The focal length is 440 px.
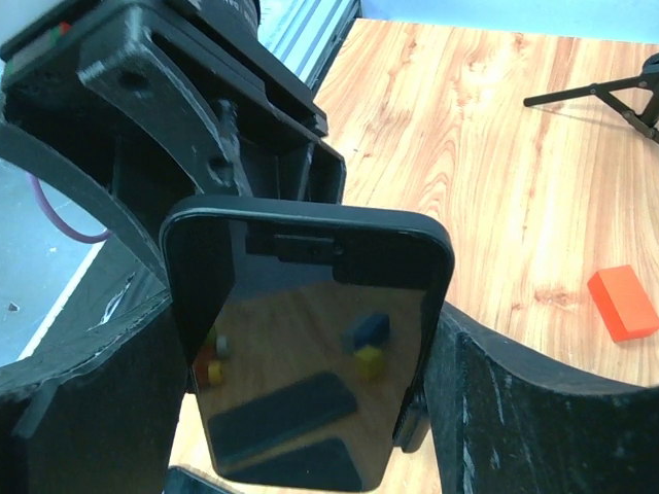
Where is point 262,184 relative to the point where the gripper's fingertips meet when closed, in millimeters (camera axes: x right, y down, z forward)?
(-16, -39, 4)

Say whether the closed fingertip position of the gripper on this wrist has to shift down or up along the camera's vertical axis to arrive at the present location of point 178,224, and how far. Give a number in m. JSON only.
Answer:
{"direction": "up", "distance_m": 0.022}

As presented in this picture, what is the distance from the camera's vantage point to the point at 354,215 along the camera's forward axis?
10.4 centimetres

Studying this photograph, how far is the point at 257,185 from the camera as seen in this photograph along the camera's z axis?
151 millimetres

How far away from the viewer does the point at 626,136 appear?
41.7 cm

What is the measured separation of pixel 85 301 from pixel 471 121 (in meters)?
0.425

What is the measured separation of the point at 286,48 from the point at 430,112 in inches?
8.24

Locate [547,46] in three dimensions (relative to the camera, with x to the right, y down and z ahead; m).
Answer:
(0.244, -0.224, 0.491)

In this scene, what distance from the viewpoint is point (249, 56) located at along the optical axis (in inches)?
5.49

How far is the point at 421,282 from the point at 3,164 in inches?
24.28

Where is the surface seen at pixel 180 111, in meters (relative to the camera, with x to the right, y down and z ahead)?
(-0.039, -0.035, 0.115)

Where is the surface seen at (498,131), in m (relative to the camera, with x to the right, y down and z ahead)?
(0.171, -0.117, 0.445)

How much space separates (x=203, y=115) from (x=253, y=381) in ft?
0.262

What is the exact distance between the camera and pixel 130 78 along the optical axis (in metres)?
0.108

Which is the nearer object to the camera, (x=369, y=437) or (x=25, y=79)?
(x=25, y=79)

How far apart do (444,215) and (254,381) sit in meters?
0.310

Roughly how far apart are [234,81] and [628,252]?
36.6 centimetres

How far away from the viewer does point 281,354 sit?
0.425 feet

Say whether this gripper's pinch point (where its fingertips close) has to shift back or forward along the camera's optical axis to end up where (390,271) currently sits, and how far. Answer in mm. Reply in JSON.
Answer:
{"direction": "back", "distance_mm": 40}

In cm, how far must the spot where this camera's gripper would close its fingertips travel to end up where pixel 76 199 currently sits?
8.6

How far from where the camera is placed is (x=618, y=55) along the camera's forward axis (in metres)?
0.468

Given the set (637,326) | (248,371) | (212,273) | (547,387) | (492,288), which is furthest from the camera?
(492,288)

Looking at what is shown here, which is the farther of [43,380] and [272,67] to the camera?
[272,67]

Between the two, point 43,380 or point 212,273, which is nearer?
point 43,380

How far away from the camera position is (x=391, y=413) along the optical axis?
0.468 ft

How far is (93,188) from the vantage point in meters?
0.144

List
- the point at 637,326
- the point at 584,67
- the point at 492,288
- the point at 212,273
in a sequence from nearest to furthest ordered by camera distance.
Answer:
the point at 212,273 < the point at 637,326 < the point at 492,288 < the point at 584,67
